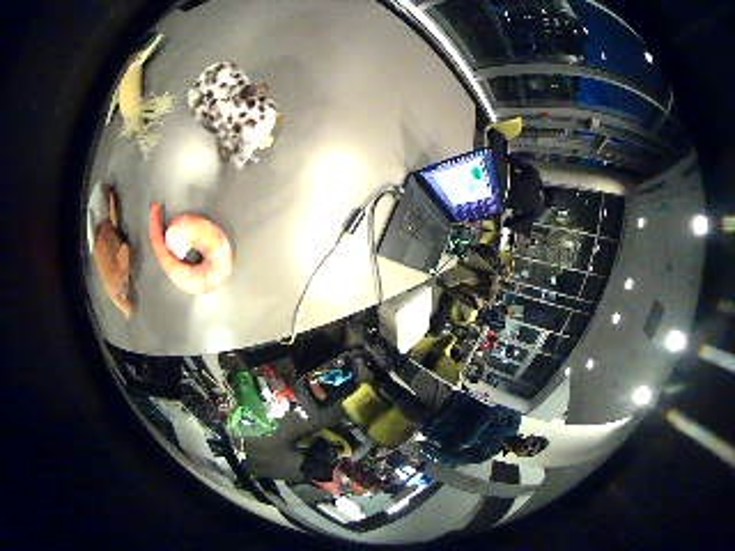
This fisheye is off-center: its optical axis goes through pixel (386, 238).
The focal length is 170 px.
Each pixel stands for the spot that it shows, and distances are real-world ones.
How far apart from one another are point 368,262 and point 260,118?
0.381 m

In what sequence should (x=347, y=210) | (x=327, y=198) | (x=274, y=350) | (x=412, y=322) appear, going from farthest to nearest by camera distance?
1. (x=412, y=322)
2. (x=274, y=350)
3. (x=347, y=210)
4. (x=327, y=198)

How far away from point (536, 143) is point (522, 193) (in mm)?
3297

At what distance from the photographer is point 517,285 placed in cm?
466.2

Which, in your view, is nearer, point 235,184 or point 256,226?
point 235,184

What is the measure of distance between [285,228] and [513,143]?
15.701 ft

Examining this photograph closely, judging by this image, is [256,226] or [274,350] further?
[274,350]

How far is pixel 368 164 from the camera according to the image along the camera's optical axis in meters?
0.388

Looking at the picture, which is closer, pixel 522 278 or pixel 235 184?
pixel 235 184

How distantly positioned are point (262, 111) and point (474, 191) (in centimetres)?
56.3

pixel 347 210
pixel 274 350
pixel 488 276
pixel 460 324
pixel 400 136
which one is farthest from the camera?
pixel 460 324

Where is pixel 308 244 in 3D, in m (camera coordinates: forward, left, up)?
(0.320, 0.159, -0.028)

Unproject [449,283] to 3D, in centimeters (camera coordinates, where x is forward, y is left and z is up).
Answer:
(146.8, -54.0, -48.0)

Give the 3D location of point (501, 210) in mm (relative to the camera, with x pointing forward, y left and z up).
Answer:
(586, -432, 78)

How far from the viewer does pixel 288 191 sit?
0.274m

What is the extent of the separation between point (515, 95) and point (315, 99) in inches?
144.90

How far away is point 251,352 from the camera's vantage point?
2.306 feet

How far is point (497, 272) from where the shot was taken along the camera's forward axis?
1261 millimetres

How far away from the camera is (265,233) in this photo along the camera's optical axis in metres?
0.257

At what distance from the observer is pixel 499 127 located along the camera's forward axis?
156.7 cm

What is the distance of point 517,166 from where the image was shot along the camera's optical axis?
1.127m

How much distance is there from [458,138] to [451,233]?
42.8 centimetres

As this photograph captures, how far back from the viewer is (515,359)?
4007mm
